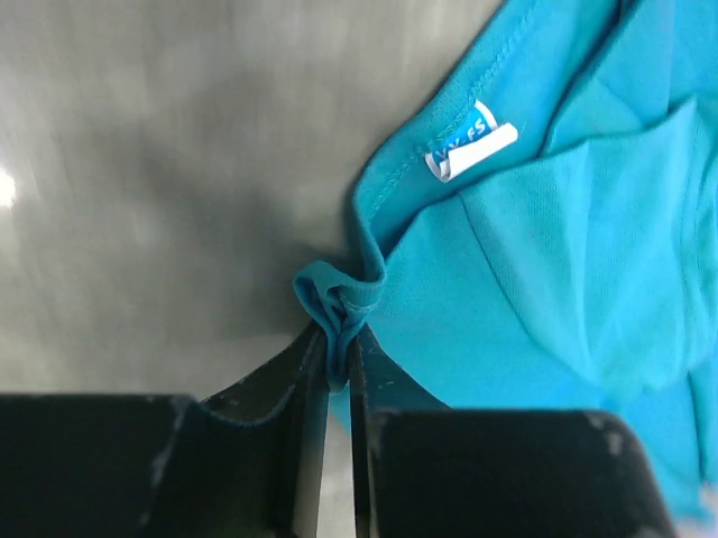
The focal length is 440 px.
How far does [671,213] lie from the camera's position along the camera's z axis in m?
0.202

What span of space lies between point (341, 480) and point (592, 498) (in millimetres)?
33

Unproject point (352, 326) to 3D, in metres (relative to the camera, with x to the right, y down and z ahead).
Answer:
(-0.001, 0.016, 0.127)

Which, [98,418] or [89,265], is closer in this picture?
[98,418]

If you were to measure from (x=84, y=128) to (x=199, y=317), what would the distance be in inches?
2.32

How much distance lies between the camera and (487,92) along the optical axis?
0.137m

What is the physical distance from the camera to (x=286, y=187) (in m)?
0.127

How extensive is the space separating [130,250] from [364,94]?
0.077m

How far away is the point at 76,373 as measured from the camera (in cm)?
12.3

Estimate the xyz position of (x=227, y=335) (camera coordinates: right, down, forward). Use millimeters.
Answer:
(-41, 20, 139)

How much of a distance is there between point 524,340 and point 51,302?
169 millimetres

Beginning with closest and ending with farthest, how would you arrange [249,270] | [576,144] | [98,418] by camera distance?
[98,418], [249,270], [576,144]

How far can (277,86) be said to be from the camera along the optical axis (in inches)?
4.50

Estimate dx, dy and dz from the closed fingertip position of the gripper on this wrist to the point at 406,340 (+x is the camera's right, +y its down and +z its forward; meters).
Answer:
(0.024, 0.007, 0.009)

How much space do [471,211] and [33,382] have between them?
0.140 metres

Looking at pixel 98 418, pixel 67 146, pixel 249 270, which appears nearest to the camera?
pixel 98 418

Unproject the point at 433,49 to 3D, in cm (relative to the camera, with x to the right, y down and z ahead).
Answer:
(2.3, -6.6, 12.9)

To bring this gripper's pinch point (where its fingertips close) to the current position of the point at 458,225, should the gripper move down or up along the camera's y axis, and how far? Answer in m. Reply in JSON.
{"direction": "up", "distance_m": 0.033}

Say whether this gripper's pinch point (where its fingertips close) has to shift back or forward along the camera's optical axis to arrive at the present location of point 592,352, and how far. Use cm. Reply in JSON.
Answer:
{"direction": "forward", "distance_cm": 7.1}

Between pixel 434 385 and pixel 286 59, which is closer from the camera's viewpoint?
pixel 286 59

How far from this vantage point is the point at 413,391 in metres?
0.083

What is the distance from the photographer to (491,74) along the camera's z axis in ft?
0.444

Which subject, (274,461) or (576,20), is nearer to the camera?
(274,461)

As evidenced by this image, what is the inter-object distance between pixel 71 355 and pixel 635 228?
22.1 cm

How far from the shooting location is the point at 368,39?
0.119 meters

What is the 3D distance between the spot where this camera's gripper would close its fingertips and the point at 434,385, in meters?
0.053

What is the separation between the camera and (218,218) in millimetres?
122
